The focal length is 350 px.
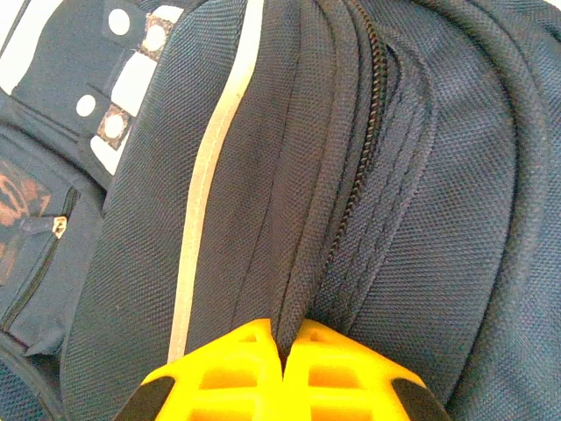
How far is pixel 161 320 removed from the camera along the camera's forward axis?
12.0cm

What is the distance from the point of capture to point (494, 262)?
0.077 m

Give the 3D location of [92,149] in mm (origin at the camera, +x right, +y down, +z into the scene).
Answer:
(-111, -37, 204)

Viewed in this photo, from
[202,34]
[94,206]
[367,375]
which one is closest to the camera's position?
[367,375]

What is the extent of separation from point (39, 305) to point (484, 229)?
0.793ft

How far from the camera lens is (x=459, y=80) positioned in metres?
0.086

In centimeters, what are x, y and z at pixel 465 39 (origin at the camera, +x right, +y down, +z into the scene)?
(4.9, -4.5, 8.9)

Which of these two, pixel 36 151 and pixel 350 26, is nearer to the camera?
pixel 350 26

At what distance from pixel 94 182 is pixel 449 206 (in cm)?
19.8

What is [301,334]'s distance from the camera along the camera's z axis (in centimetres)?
8.1

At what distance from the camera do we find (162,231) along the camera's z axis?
0.120m

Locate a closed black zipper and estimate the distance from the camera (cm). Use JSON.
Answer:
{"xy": [364, 149], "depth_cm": 8.0}

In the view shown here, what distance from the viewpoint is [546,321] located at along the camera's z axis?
0.077m

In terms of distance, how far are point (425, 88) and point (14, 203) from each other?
0.254 metres

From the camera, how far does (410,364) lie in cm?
8.2

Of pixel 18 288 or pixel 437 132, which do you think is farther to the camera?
pixel 18 288

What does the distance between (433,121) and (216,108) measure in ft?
0.211

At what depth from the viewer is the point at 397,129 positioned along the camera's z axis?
3.27 inches
